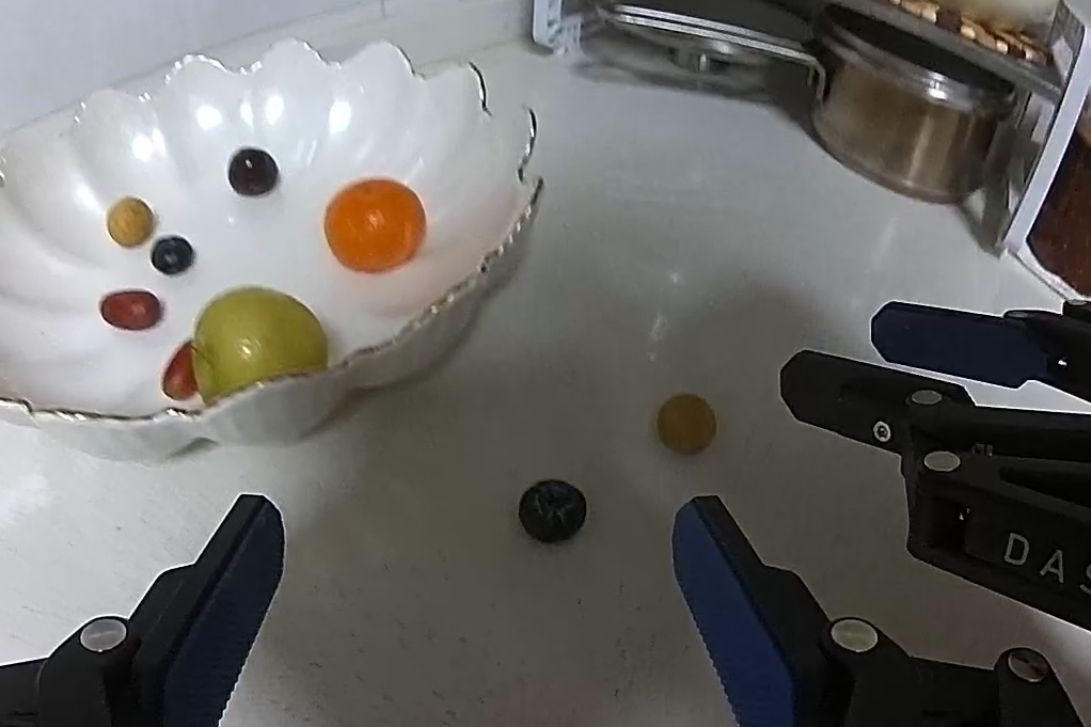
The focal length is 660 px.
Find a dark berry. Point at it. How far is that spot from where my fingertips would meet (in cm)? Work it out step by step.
Where the fingertips would meet: pixel (476, 502), depth ≈ 13.1 cm
Dark berry: pixel (552, 510), depth ≈ 20.8 cm
Ahead = object depth - fingertip depth = 20.8 - 13.1 = 7.7 cm
Right of the fingertips ≈ 2.4 cm
Down from the fingertips ≈ 2.4 cm
Distance = sqrt(ahead^2 + right^2 + down^2) = sqrt(7.7^2 + 2.4^2 + 2.4^2) = 8.4 cm
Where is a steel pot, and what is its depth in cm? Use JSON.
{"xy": [902, 110], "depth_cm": 34.3}
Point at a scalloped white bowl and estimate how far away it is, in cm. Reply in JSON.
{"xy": [36, 259], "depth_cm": 28.1}
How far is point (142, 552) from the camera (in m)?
0.204
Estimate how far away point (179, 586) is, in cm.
7.7
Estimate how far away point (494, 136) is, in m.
0.293
